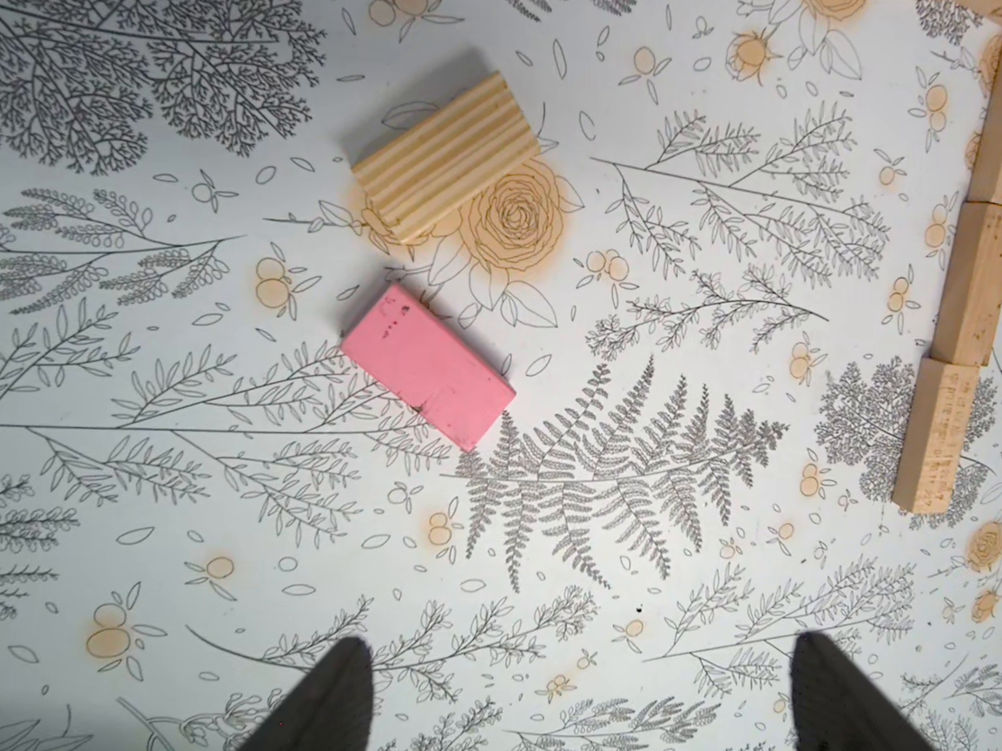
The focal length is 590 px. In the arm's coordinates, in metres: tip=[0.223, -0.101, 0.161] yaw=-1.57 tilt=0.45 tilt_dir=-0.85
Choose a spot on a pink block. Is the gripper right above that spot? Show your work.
Pink block: pixel (428, 365)
Spot straight below the gripper: (451, 412)
Offset right in the image: about -0.008 m
Offset up in the image: about 0.017 m
Image right, in the arm's axes = (cos(yaw), sin(yaw)) = (cos(-1.57), sin(-1.57)) = (0.001, -1.000)
Image up, in the arm's axes = (-sin(yaw), cos(yaw)) = (1.000, 0.001)
Move = offset right * image right + offset up * image up = -0.008 * (0.001, -1.000) + 0.017 * (1.000, 0.001) = (0.017, 0.008) m
Goal = tip + move = (0.223, -0.101) + (0.017, 0.008) = (0.240, -0.093) m
Length of the move = sqrt(0.017^2 + 0.008^2) = 0.019 m
Lined up (within 0.02 m)? 0.019 < 0.02, so yes
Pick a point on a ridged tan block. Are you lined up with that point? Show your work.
Ridged tan block: pixel (445, 169)
Spot straight below the gripper: (451, 412)
Offset right in the image: about 0.001 m
Offset up in the image: about 0.082 m
Image right, in the arm's axes = (cos(yaw), sin(yaw)) = (cos(-1.57), sin(-1.57)) = (0.001, -1.000)
Image up, in the arm's axes = (-sin(yaw), cos(yaw)) = (1.000, 0.001)
Move = offset right * image right + offset up * image up = 0.001 * (0.001, -1.000) + 0.082 * (1.000, 0.001) = (0.082, -0.001) m
Goal = tip + move = (0.223, -0.101) + (0.082, -0.001) = (0.305, -0.102) m
Length of the move = sqrt(0.082^2 + (-0.001)^2) = 0.082 m
Lined up (within 0.02 m)? 0.082 >= 0.02, so no
